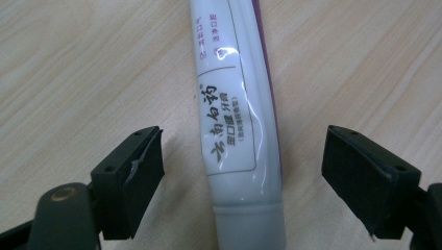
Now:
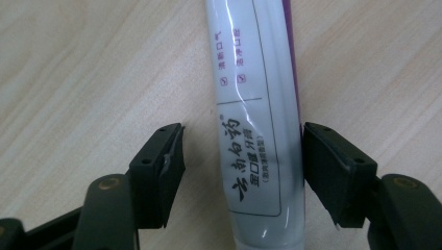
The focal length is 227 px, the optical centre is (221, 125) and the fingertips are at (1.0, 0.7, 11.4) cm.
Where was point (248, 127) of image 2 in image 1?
[223, 91]
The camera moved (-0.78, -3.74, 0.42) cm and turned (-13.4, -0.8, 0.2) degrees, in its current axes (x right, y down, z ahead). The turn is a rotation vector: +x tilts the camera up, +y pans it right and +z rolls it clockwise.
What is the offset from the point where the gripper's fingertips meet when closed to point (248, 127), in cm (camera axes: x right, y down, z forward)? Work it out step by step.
Same point in image 1: (223, 91)
Lens distortion: small
Corrected for the turn = (223, 91) rotated by (13.4, 0.8, -0.2) degrees = (226, 34)
Disparity in y = 34 - 127 = -93 px
Pixels from centre = 34 - 125 = -91 px
Depth = (focal length × move down - pixels from centre × move ahead) / disparity = (227 × (-3.74) - (-91) × 0.42) / (-93) = (-848.98 - (-38.22)) / (-93) = -810.76 / (-93) = 8.7 cm
Right of the camera = (x - centre x) × depth / focal length = (248 - 221) × 8.7 / 227 = 1.0 cm
Down from the camera = (y - centre y) × depth / focal length = (127 - 125) × 8.7 / 227 = 0.1 cm
Offset = (right, down, depth) - fingertips = (1.0, 0.1, 8.7) - (1.0, 0.7, 11.4) = (0.0, -0.6, -2.7) cm
Is that point where the fingertips would close? maybe
